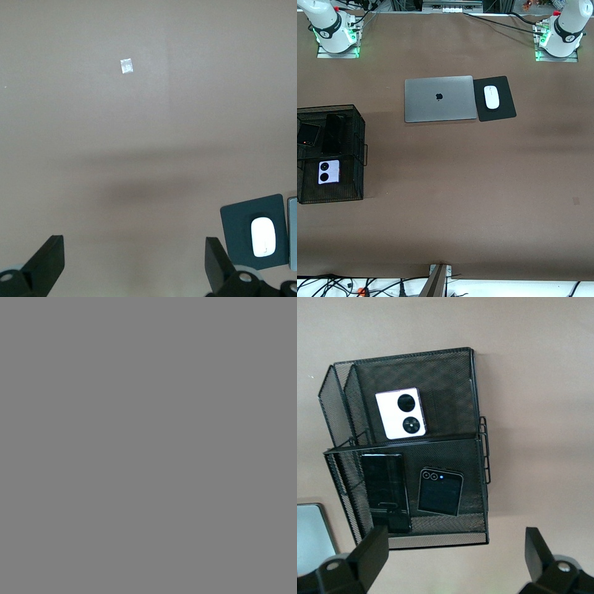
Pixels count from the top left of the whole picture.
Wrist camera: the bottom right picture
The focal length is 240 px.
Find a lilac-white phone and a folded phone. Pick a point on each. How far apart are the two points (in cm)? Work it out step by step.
Lilac-white phone: pixel (400, 414), depth ~ 42.8 cm
Folded phone: pixel (438, 491), depth ~ 40.9 cm
Offset in the image plane ~ 15.1 cm
Depth offset = 42.8 - 40.9 = 1.9 cm
Distance = sqrt(offset in the image plane**2 + depth offset**2) = sqrt(15.1**2 + 1.9**2) = 15.2 cm
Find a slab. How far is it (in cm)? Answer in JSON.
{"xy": [385, 486], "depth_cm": 41.5}
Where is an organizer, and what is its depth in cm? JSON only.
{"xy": [479, 440], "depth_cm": 37.1}
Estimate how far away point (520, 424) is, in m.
0.508
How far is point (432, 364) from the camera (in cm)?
47.3
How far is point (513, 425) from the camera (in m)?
0.510
